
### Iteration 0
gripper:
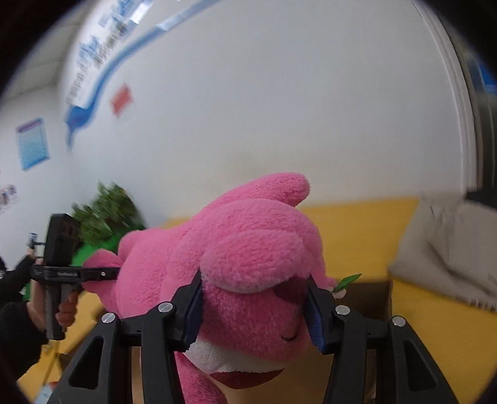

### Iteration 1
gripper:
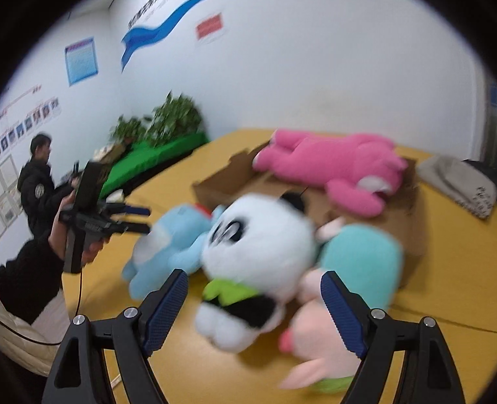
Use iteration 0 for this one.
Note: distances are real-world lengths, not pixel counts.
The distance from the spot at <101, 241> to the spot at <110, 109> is 87.8 centimetres.
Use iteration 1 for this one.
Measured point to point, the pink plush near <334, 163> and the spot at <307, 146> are 8.7 centimetres apart.
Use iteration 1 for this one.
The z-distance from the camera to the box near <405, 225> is 31.8 centimetres.
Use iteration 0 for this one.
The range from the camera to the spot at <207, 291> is 9.3 centimetres.
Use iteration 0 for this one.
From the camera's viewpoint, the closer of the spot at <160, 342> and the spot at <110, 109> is the spot at <160, 342>.
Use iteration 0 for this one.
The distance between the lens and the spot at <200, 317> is 8.6 centimetres.
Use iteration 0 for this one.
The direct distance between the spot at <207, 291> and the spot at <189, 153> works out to 79.3 centimetres.
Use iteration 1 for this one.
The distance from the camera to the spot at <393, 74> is 54.8 centimetres.
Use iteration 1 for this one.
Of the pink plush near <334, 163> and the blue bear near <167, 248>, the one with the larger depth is the pink plush.
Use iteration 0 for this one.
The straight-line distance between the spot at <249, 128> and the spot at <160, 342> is 67.3 centimetres.
